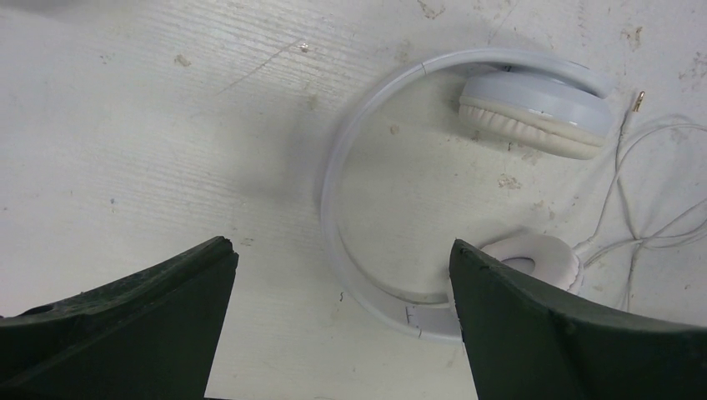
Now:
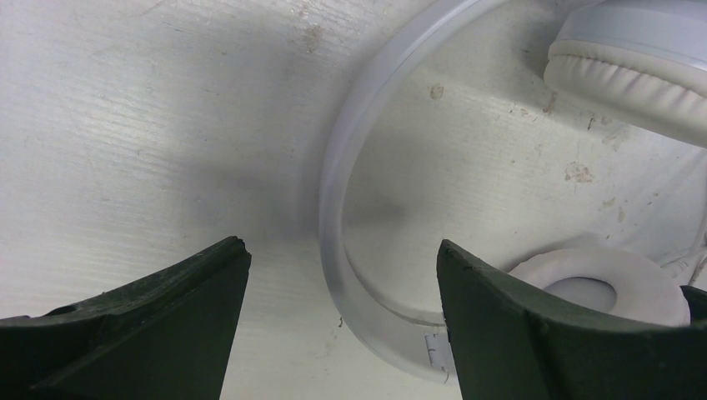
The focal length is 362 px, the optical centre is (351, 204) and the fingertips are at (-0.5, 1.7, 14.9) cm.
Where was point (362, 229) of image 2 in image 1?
[353, 225]
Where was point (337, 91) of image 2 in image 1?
[329, 132]
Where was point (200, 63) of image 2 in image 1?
[247, 120]
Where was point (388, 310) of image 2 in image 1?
[375, 288]
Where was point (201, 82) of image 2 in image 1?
[247, 130]
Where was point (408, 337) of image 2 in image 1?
[393, 306]
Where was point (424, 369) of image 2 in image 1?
[404, 327]
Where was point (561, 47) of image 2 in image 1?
[462, 100]
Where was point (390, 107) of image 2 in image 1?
[364, 140]
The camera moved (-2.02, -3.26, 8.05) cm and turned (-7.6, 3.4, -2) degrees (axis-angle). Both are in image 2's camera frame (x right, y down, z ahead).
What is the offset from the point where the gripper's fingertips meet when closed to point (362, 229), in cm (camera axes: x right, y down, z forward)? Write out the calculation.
In image 1: (353, 225)
Lens distortion: small
Corrected for the turn = (353, 225) rotated by (7.6, -3.4, 2) degrees = (332, 177)
Parallax in y = 177 - 229 = -52 px
Pixels from centre = 177 - 204 = -27 px
Depth = (focal length * move down - pixels from centre * move ahead) / parallax = (362 * (-3.26) - (-27) * 8.05) / (-52) = (-1180.12 - (-217.35)) / (-52) = -962.77 / (-52) = 18.5 cm
Right of the camera = (x - centre x) * depth / focal length = (362 - 351) * 18.5 / 362 = 0.6 cm
Down from the camera = (y - centre y) * depth / focal length = (229 - 204) * 18.5 / 362 = 1.3 cm
Offset = (right, down, depth) - fingertips = (0.6, 1.3, 18.5) - (-0.5, 1.7, 14.9) = (1.1, -0.4, 3.6) cm
Between the fingers? no
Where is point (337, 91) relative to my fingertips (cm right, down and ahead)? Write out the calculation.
In image 1: (329, 132)
Lens distortion: small
Corrected for the turn = (329, 132) rotated by (7.6, -3.4, 2) degrees = (310, 79)
Parallax in x = 310 - 337 = -27 px
Pixels from centre = 310 - 351 = -41 px
Depth = (focal length * move right - pixels from centre * move ahead) / parallax = (362 * (-2.02) - (-41) * 8.05) / (-27) = (-731.24 - (-330.05)) / (-27) = -401.19 / (-27) = 14.9 cm
Right of the camera = (x - centre x) * depth / focal length = (337 - 351) * 14.9 / 362 = -0.6 cm
Down from the camera = (y - centre y) * depth / focal length = (91 - 204) * 14.9 / 362 = -4.7 cm
Offset = (right, down, depth) - fingertips = (-0.6, -4.7, 14.9) - (-0.5, 1.7, 14.9) = (-0.1, -6.4, 0.0) cm
Between the fingers? no
